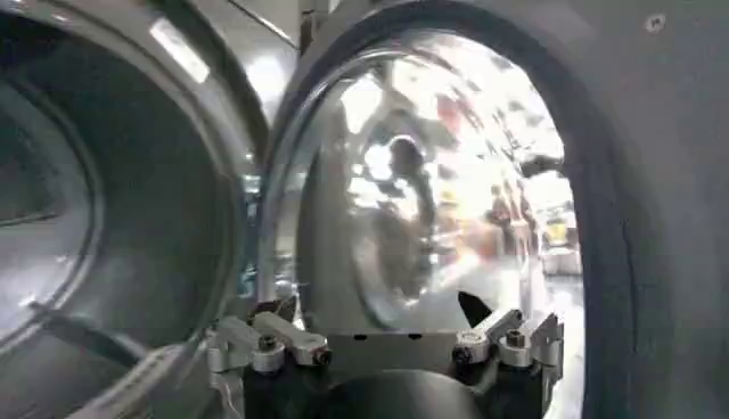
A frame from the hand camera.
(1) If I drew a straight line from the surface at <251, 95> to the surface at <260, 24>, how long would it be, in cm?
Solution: 10.5 centimeters
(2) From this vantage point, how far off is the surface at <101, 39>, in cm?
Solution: 36.2 centimeters
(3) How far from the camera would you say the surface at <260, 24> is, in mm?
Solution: 522 millimeters
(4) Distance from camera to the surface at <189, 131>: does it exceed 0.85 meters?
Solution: nope
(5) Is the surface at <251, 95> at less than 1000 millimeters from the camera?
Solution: yep
